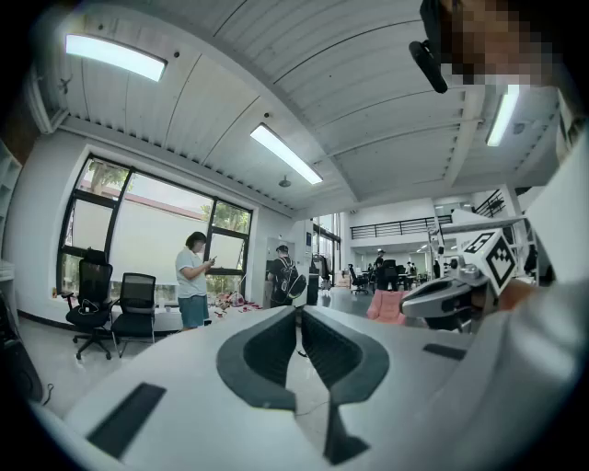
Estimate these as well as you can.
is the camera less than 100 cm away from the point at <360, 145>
Nope
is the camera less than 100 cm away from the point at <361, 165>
Nope
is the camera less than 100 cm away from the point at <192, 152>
Nope
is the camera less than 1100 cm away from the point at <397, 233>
Yep
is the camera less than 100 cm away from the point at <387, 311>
Nope
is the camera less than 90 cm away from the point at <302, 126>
Nope
